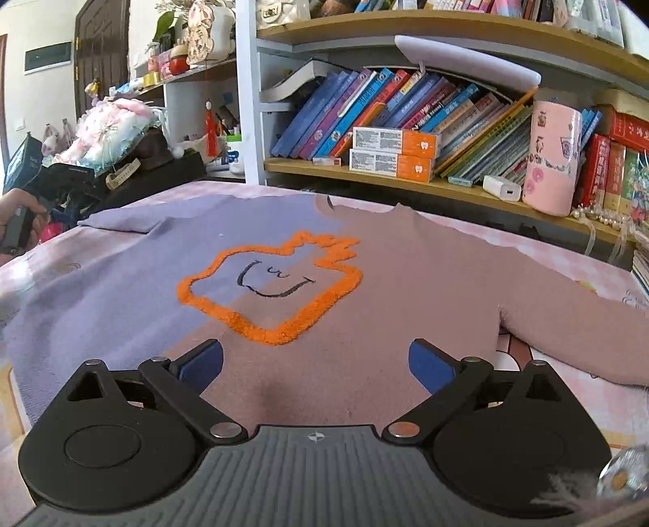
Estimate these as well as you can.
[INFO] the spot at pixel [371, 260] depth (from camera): 296 mm.
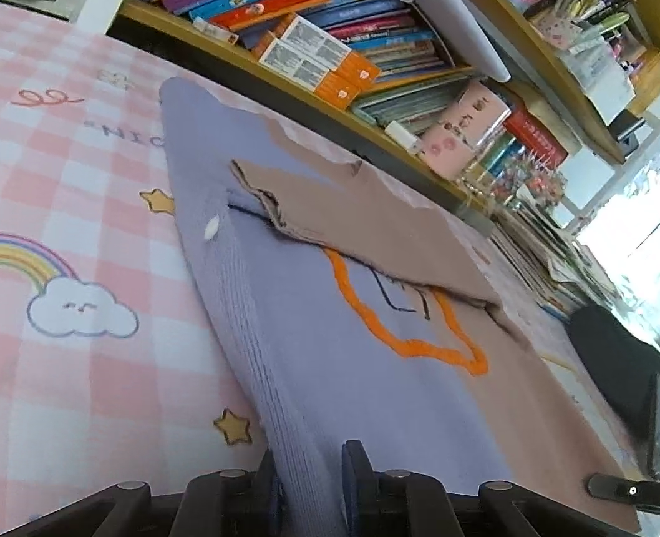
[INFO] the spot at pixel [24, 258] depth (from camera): 161 mm.
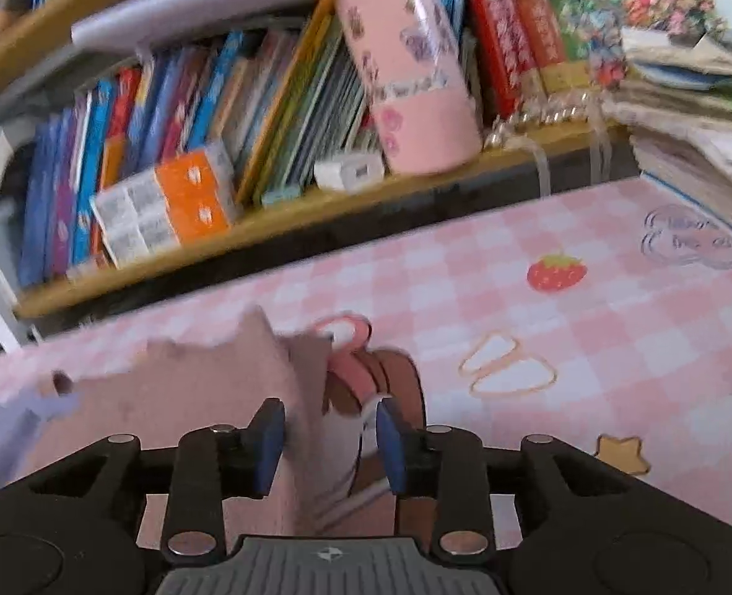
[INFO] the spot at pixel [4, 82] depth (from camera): 407 mm.
